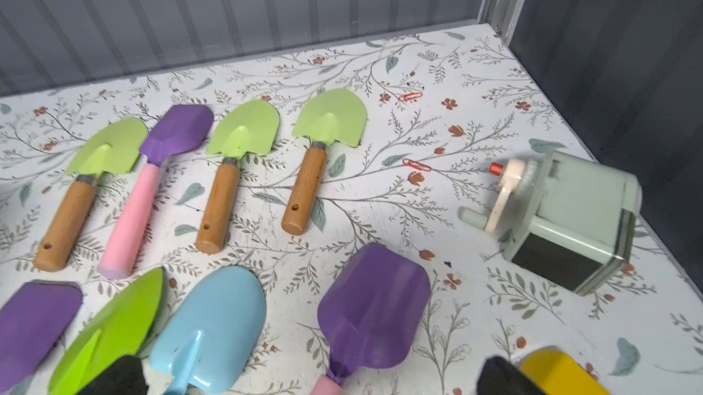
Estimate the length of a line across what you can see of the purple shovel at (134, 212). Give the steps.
Actual size ≈ 19.5 cm
Edges: (101, 273), (193, 105)
Size in pixels = √((193 - 101)² + (273 - 105)²) = 192 px
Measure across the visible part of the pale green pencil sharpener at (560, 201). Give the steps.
Actual size ≈ 8.5 cm
Edges: (528, 270), (580, 159)
Size in pixels = √((580 - 528)² + (270 - 159)²) = 123 px
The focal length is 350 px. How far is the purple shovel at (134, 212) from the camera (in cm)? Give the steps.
Distance from the camera = focal length × actual size / size in pixels = 350 × 19.5 / 192 = 35.5 cm
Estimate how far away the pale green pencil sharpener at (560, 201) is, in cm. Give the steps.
Distance from the camera = focal length × actual size / size in pixels = 350 × 8.5 / 123 = 24.2 cm
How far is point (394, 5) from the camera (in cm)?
46.4
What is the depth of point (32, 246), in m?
0.327
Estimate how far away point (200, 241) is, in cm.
29.1
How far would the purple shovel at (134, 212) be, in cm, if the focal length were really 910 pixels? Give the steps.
Distance from the camera = focal length × actual size / size in pixels = 910 × 19.5 / 192 = 92.4 cm
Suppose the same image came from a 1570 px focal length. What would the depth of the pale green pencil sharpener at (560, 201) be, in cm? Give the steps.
Distance from the camera = focal length × actual size / size in pixels = 1570 × 8.5 / 123 = 108.5 cm
